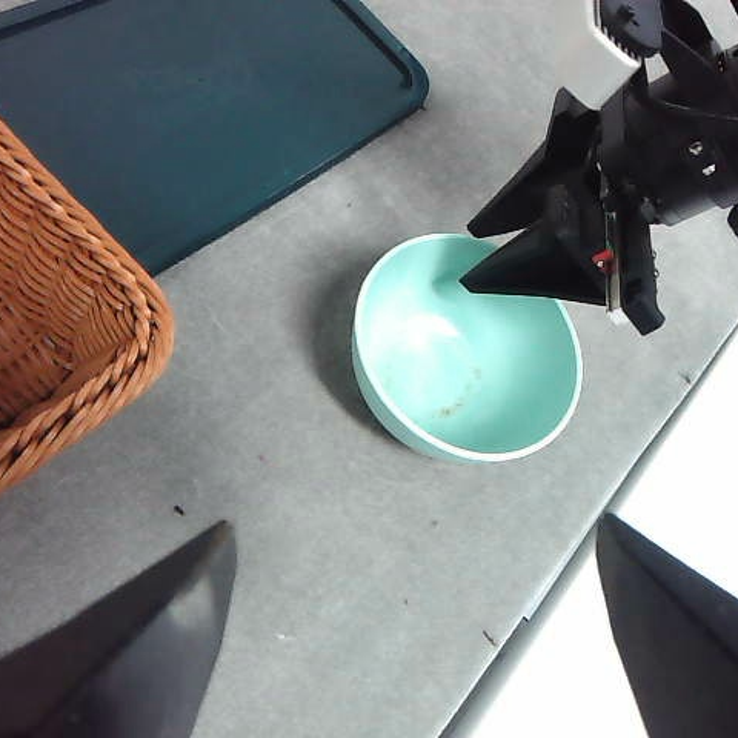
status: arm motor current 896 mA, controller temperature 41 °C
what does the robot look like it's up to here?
grasping or placing a bowl

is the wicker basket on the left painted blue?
no, the wicker basket is an orange-brown colour.

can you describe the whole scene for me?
a black robot gripper reaches in from the upper right over the rim of a mint green bowl on a grey surface. an orange-brown woven basket and a dark teal tray or board sit off to the left. two dark gripper fingers show at the bottom corners, and there are a few small bits of debris on the surface.

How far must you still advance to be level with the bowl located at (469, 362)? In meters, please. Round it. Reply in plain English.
About 0.27 meters along the axis.

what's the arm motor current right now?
the arm motor current is 896 mA.

